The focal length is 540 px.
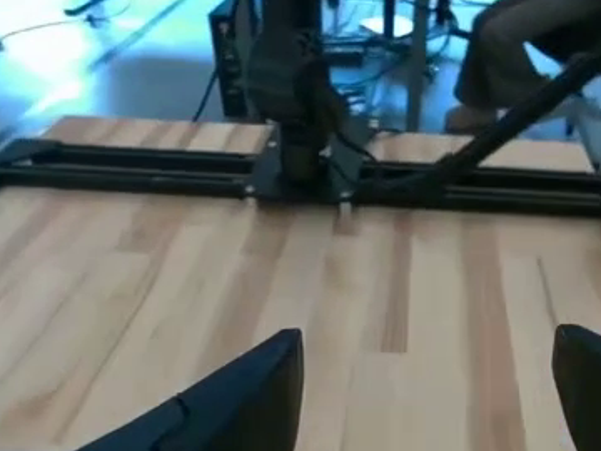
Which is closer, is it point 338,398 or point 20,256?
point 338,398

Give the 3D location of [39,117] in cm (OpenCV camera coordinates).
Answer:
(-126.7, -52.4, 289.5)

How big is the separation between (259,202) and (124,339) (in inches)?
8.93

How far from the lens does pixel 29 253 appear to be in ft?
1.934

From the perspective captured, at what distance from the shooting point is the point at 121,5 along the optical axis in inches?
171.21

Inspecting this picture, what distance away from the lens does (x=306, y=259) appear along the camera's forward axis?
54.8cm

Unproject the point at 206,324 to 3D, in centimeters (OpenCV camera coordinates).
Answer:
(-8.1, 8.8, 48.7)

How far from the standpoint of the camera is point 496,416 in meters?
0.381

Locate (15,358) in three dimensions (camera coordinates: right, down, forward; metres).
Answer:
(-0.230, 0.110, 0.472)

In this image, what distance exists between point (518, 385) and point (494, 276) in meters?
0.131

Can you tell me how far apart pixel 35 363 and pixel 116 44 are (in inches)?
141.24

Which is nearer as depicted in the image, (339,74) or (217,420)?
(217,420)

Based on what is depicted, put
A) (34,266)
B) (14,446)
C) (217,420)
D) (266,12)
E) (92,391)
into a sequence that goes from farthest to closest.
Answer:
1. (34,266)
2. (266,12)
3. (92,391)
4. (14,446)
5. (217,420)

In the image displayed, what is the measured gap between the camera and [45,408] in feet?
1.403

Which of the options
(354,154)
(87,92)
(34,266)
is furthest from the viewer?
(87,92)

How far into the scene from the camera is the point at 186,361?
45.4 cm

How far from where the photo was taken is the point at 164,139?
2.546 feet

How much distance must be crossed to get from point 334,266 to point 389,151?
244 millimetres

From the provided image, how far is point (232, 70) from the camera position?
103.57 inches

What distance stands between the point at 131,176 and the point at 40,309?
213mm

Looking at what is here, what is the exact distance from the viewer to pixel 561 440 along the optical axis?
0.360m

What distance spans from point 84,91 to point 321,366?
304.9 centimetres

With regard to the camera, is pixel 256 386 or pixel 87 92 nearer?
pixel 256 386
